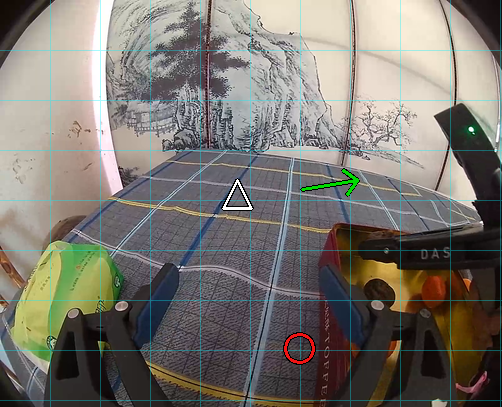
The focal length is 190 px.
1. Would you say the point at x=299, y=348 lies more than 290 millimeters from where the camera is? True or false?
false
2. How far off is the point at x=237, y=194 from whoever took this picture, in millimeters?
345
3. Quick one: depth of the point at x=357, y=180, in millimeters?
437
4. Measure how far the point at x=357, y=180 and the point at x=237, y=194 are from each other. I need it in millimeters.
315
